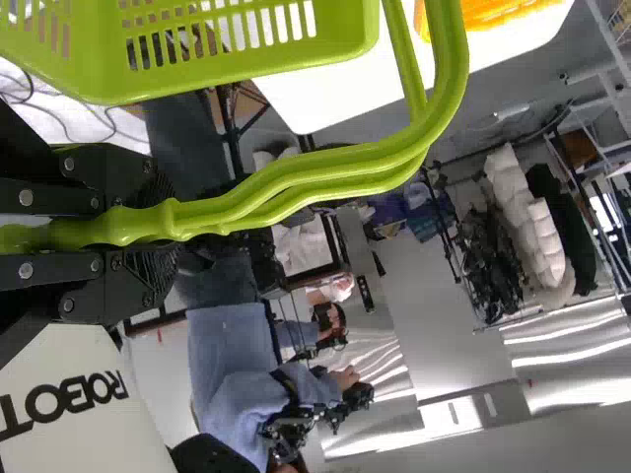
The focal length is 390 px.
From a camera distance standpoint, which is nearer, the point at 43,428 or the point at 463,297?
the point at 43,428

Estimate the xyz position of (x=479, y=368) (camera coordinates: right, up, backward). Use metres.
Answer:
(1.974, -1.623, -4.609)

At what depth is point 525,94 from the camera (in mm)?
2734

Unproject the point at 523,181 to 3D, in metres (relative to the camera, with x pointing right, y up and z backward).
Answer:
(1.635, 0.401, -3.022)

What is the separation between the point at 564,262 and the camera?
288.6 cm

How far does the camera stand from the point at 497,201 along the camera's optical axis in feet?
10.87

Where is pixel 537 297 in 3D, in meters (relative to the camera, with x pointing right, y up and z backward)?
(1.799, -0.520, -3.100)

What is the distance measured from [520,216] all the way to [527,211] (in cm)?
11.5

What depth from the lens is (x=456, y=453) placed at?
347.9 centimetres

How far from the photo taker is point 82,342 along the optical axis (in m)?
0.34

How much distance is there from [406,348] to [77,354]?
16.293 feet

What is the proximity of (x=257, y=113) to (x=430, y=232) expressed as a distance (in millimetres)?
3205

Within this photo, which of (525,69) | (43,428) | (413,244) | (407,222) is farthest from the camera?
(413,244)

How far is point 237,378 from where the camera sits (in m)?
1.03

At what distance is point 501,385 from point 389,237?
77.84 inches

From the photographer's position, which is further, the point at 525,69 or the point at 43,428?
the point at 525,69

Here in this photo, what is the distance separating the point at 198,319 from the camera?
1.09m

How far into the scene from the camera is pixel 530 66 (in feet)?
7.85

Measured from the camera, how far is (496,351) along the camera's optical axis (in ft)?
15.00

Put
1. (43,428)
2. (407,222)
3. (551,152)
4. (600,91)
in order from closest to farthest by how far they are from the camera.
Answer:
1. (43,428)
2. (600,91)
3. (551,152)
4. (407,222)

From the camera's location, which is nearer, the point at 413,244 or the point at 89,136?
the point at 89,136

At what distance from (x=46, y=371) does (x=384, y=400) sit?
12.407ft

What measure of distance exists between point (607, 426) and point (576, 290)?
4.345 feet
